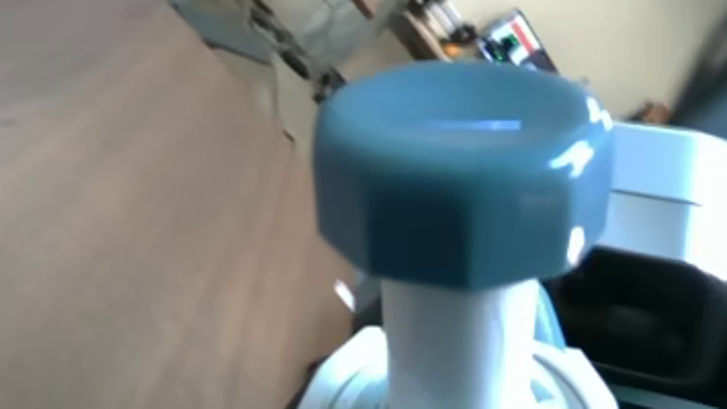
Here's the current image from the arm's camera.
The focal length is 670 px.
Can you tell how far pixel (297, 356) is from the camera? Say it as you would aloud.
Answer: Six hundred forty-eight millimetres.
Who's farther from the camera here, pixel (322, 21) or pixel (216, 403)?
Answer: Pixel (322, 21).
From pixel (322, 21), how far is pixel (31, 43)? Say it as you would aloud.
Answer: Two thousand nine hundred thirty-two millimetres.
